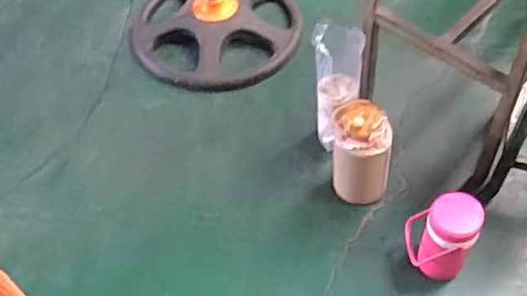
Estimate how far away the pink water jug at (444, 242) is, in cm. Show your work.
Opposite edges: (445, 192), (445, 282)
Actual span ≈ 19.1 cm
Span in pixels = 282 − 192 = 90 px
Focal length ≈ 620 px
Depth = focal length × actual span / span in pixels = 620 × 19.1 / 90 = 131.6 cm
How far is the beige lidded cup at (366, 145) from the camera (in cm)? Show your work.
Opposite edges: (362, 99), (362, 206)
Actual span ≈ 24.6 cm
Span in pixels = 206 − 99 = 107 px
Depth = focal length × actual span / span in pixels = 620 × 24.6 / 107 = 142.5 cm
